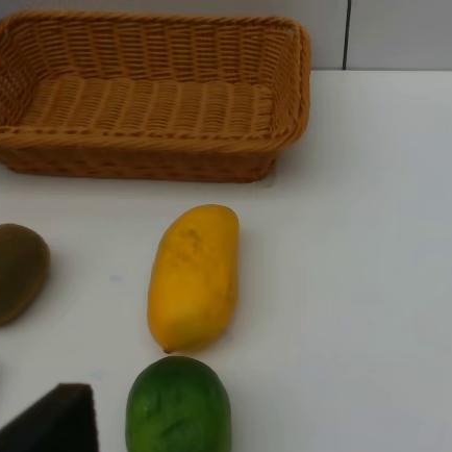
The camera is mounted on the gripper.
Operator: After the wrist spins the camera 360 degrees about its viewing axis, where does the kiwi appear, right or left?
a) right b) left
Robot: b
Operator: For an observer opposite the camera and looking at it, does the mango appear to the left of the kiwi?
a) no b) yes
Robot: b
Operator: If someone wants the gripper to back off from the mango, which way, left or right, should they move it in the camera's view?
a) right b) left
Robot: a
